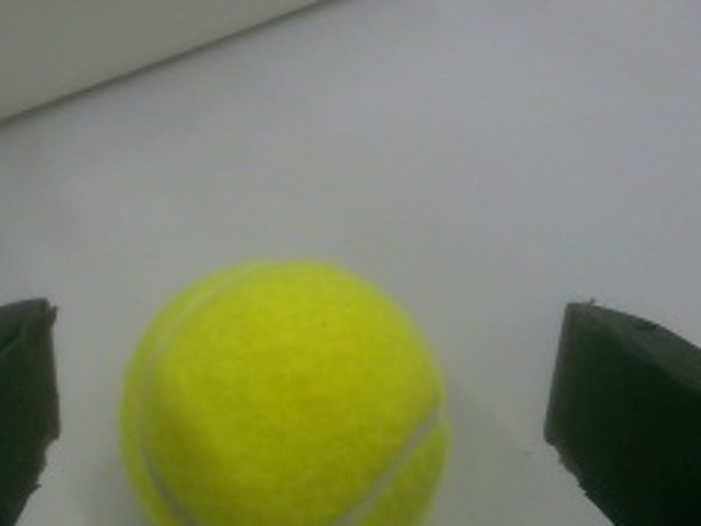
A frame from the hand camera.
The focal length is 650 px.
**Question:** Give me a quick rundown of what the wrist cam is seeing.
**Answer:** A bright yellow tennis ball sits on a plain pale grey surface, cut off by the bottom of the frame. Dark gripper fingers show at the left and right edges, one on each side of the ball. A pale, straight-edged area fills the top left corner.

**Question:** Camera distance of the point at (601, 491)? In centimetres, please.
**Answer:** 9.2 cm or so.

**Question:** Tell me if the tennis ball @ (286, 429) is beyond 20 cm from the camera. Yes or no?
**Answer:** no

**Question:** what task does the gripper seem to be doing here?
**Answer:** It looks to be lining up to grasp the ball between its fingers, or it has just let go of it.

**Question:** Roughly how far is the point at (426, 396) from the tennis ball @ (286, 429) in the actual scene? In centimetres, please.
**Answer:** That's roughly 2.9 cm.

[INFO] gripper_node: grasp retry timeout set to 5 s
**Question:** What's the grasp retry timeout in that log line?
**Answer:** The grasp retry timeout is set to 5 s.

